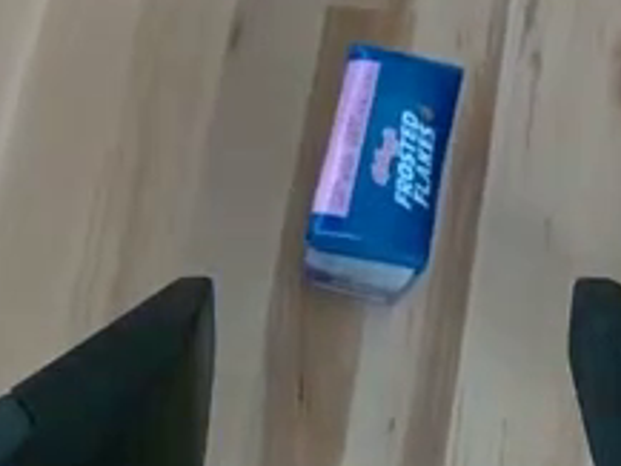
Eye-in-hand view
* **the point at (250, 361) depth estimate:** 0.420 m
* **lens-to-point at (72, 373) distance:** 0.080 m
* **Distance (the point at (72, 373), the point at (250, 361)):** 0.343 m
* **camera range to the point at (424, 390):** 0.418 m
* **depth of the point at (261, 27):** 0.446 m
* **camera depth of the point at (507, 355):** 0.420 m
